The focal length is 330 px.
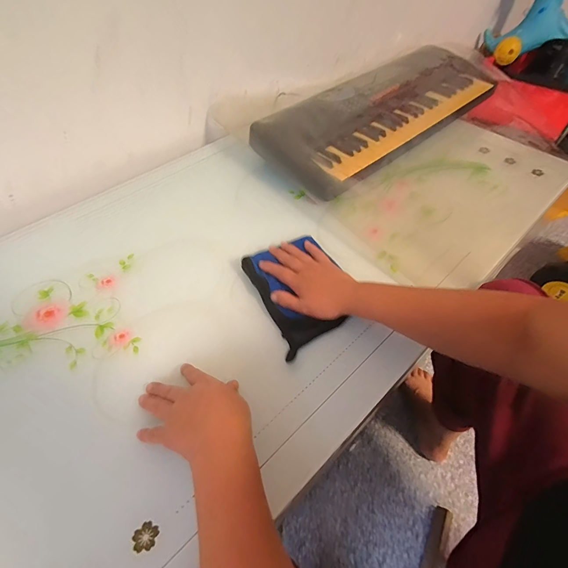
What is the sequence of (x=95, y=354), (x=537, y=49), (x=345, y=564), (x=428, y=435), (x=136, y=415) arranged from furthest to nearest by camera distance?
(x=537, y=49), (x=428, y=435), (x=345, y=564), (x=95, y=354), (x=136, y=415)

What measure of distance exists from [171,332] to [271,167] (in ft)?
1.369

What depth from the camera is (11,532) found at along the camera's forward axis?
1.166ft

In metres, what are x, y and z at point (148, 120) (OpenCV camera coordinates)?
(-0.305, -0.367, 0.732)

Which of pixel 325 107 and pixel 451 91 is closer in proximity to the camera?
pixel 325 107

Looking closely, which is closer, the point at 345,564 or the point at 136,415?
the point at 136,415

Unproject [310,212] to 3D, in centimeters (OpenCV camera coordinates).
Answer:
(5.4, -14.4, 65.5)

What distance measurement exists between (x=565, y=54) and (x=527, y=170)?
3.260 feet

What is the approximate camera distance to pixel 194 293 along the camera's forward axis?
1.862ft

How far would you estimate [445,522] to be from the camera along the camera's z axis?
68.4cm

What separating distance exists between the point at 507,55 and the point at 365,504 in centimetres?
172.4

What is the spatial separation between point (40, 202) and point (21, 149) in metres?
0.101

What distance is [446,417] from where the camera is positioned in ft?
2.145

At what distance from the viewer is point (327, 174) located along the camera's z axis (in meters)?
0.669

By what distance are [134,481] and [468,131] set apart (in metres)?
0.993

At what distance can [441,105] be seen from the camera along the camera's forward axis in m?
0.851

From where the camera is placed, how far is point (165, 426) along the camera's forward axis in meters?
0.372

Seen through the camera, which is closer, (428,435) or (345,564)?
(345,564)

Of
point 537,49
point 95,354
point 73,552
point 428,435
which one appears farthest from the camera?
point 537,49

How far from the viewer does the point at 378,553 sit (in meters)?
0.687

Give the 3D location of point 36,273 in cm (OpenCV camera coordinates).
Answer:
(-43.7, -1.9, 57.7)

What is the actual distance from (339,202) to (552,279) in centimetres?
73.3

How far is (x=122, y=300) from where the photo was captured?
549 mm
